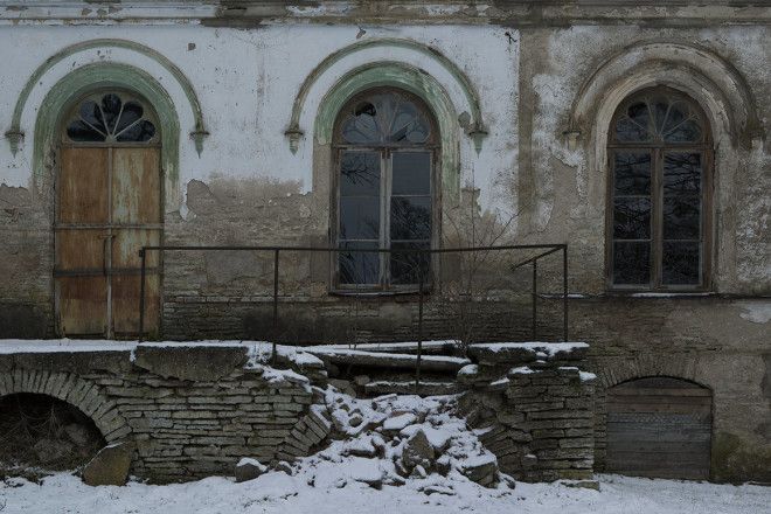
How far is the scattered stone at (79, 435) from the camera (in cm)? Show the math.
Endpoints: (65, 433), (89, 433)
Physical size ≈ 20.8 cm
Apparent size = 89 - 65 = 24 px
Focal length ≈ 850 px
Depth = focal length * physical size / apparent size = 850 * 20.8 / 24 = 736.7 cm
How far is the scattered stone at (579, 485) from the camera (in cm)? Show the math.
Endpoints: (559, 482), (600, 487)
Physical size ≈ 34.7 cm
Apparent size = sqrt((600 - 559)^2 + (487 - 482)^2) = 41 px
Depth = focal length * physical size / apparent size = 850 * 34.7 / 41 = 719.4 cm
